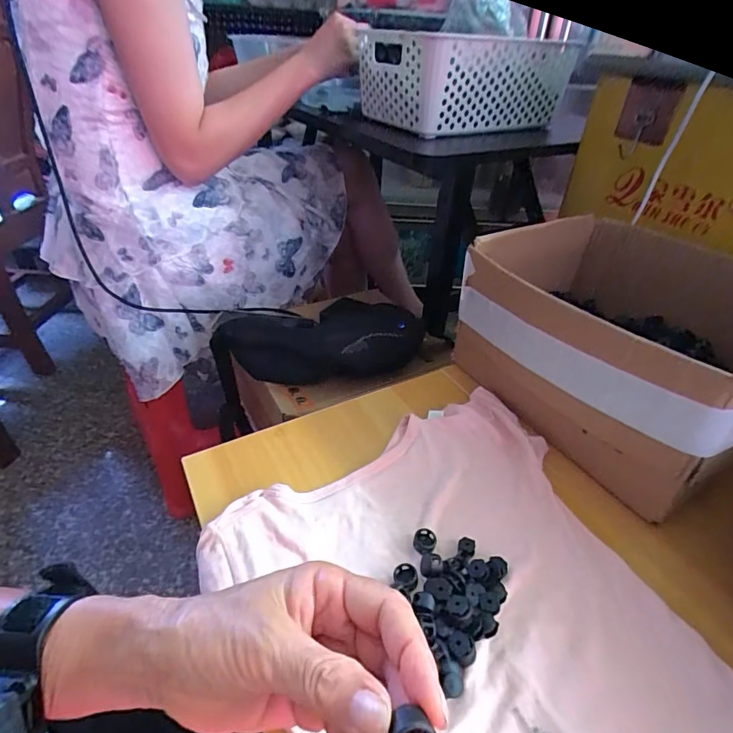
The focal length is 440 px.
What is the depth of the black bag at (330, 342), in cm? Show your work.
Endpoints: (213, 356), (423, 329)
Actual span ≈ 29.5 cm
Apparent span = sqrt((423 - 213)^2 + (356 - 329)^2) = 212 px
Depth = focal length * actual span / apparent span = 440 * 29.5 / 212 = 61.2 cm
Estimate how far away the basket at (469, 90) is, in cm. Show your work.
Endpoints: (359, 80), (564, 94)
Actual span ≈ 30.6 cm
Apparent span = sqrt((564 - 359)^2 + (94 - 80)^2) = 205 px
Depth = focal length * actual span / apparent span = 440 * 30.6 / 205 = 65.7 cm
